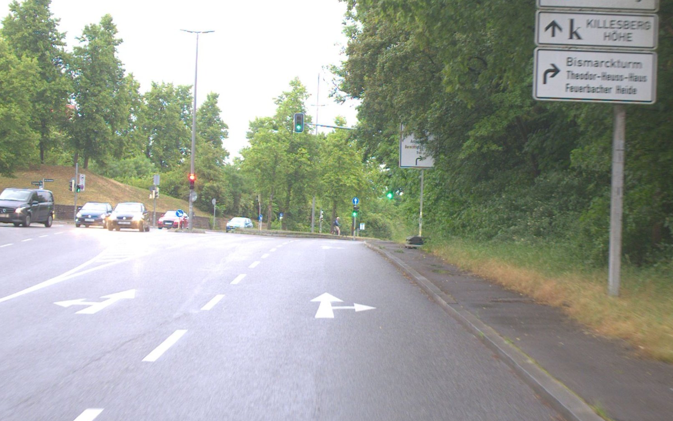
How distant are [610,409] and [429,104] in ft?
73.7

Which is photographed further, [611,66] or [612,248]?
[612,248]

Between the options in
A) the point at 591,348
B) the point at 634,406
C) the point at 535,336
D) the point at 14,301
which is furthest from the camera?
the point at 14,301

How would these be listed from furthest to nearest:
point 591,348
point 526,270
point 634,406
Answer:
point 526,270 > point 591,348 > point 634,406

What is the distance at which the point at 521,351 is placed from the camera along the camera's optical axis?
13.3m

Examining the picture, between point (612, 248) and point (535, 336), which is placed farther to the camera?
point (612, 248)

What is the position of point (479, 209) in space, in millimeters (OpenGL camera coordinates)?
(4008, 38, -40070)

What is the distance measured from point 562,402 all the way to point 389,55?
23.8 meters

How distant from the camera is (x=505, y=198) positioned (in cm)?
3714

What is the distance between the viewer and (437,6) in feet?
63.3

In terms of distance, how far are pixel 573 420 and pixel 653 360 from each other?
3.00 m

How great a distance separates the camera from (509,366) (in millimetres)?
12663

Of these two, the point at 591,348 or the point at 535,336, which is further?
the point at 535,336

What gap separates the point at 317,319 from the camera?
58.7 feet

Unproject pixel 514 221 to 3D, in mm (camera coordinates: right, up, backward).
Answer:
(4118, -245, -33114)

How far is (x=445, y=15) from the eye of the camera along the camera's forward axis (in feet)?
62.0

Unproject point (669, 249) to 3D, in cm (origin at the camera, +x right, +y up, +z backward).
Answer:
(579, -67, -2484)

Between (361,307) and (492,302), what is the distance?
1784 mm

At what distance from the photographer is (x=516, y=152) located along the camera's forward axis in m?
37.7

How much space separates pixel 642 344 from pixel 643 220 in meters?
10.8

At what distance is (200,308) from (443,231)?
93.3ft

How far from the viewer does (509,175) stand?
35.3 metres

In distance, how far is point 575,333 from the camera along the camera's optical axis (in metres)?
14.9
